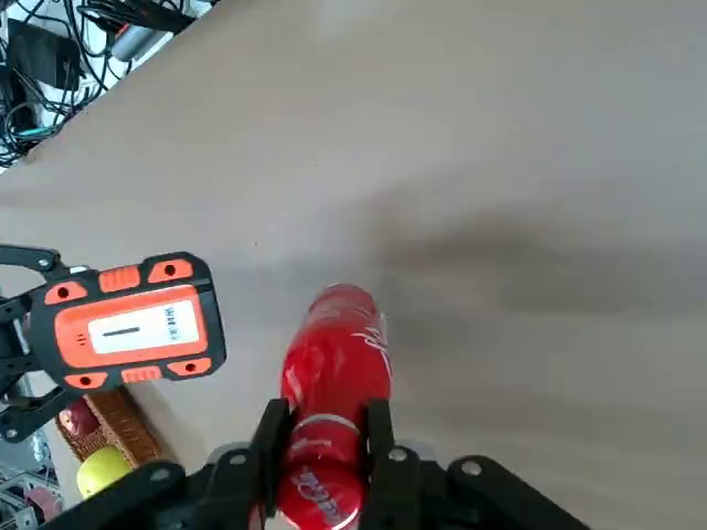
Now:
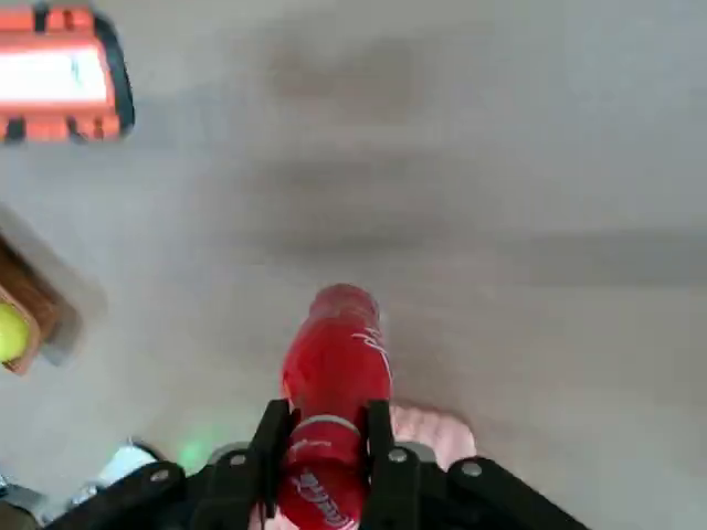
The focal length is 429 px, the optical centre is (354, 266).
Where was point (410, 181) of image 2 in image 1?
[535, 357]
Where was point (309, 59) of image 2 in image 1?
[410, 229]
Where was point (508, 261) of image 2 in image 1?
[687, 465]
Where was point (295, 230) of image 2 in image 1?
[401, 403]
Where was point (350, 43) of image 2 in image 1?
[454, 213]
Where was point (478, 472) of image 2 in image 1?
on the gripper
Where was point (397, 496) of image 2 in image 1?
on the gripper
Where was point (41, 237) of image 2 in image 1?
[157, 389]
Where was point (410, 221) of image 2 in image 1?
[538, 403]
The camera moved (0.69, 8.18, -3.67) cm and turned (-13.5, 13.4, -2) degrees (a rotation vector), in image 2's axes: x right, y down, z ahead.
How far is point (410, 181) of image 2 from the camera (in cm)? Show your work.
Same point in image 1: (535, 357)
Lens distortion: small
Without the rotation = (535, 357) rotated by (13.5, -13.4, 2) degrees = (421, 256)
Shift in y = 256 - 181 = 75 px
Pixels from centre = 256 - 266 = -10 px
Depth = (focal length · move down - pixels from centre · move ahead) / shift = (429 · 8.18 - (-10) · (-3.67)) / 75 = (3509.22 - 36.7) / 75 = 3472.52 / 75 = 46.3 cm
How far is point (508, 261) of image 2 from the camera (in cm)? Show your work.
Same point in image 1: (687, 465)
Lens distortion: small
Without the rotation = (687, 465) rotated by (13.5, -13.4, 2) degrees = (528, 343)
Shift in y = 343 - 261 = 82 px
Pixels from centre = 343 - 266 = 77 px
Depth = (focal length · move down - pixels from centre · move ahead) / shift = (429 · 8.18 - 77 · (-3.67)) / 82 = (3509.22 - (-282.59)) / 82 = 3791.81 / 82 = 46.2 cm
